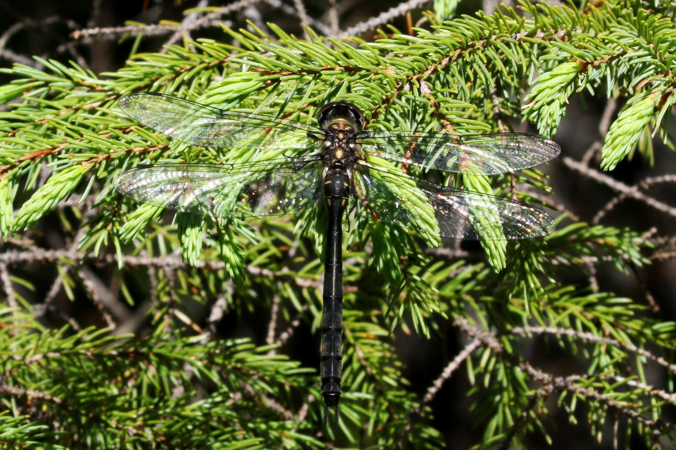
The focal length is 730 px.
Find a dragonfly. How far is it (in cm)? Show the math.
Pixel: (333, 183)
Opposite edges: (123, 172), (553, 220)
Span in pixels = sqrt((553 - 123)^2 + (220 - 172)^2) = 433 px
Actual span: about 6.5 cm
Distance = focal length * actual span / span in pixels = 730 * 6.5 / 433 = 11.0 cm
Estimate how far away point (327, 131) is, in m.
0.12
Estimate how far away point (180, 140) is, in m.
0.11
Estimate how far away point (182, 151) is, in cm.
10.7
